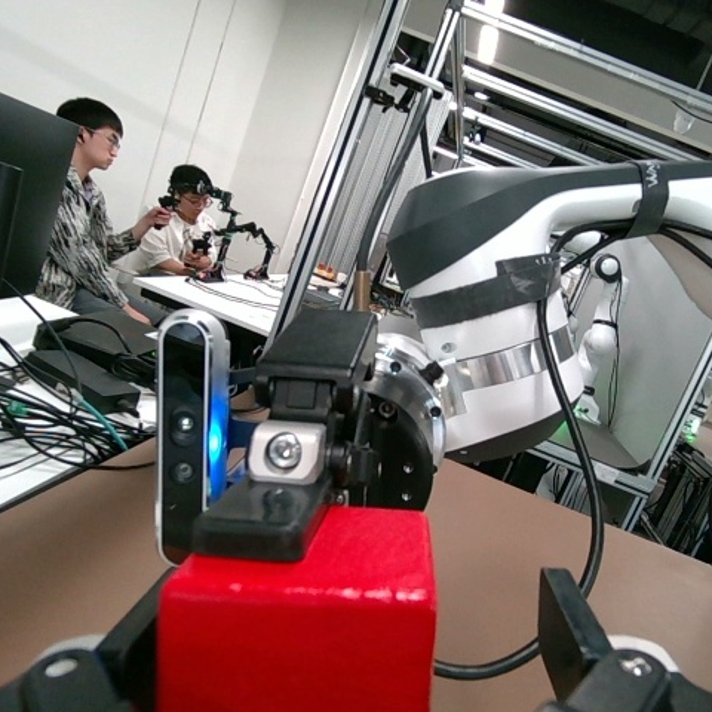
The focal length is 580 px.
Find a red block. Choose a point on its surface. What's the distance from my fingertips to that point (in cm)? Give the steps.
Where the fingertips would meet: at (371, 579), depth ~ 16.4 cm
Red block: at (330, 631), depth ~ 10.8 cm
Ahead = object depth - fingertip depth = 10.8 - 16.4 = -5.6 cm
Right of the fingertips ~ -0.4 cm
Down from the fingertips ~ -1.1 cm
Straight-line distance = sqrt(ahead**2 + right**2 + down**2) = sqrt((-5.6)**2 + (-0.4)**2 + (-1.1)**2) = 5.7 cm
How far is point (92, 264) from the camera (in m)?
2.21
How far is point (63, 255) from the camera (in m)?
2.04
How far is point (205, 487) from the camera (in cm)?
18.5
